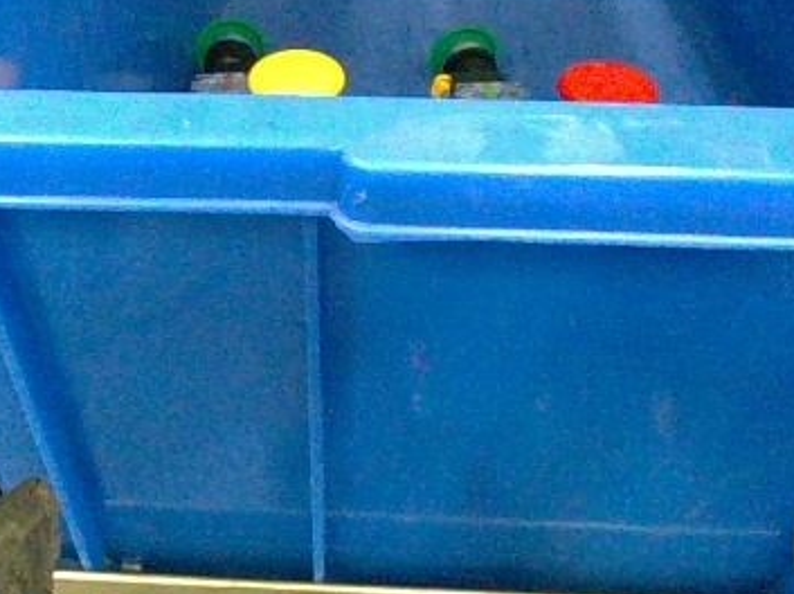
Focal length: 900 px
Along the gripper's pointing direction, how far is the fingertip plane from the yellow button at (295, 73)? No need to be exact.
0.35 m.

Give the horizontal offset in the image from the fingertips to the yellow button at (295, 73). No need to be exact.
0.03 m left.

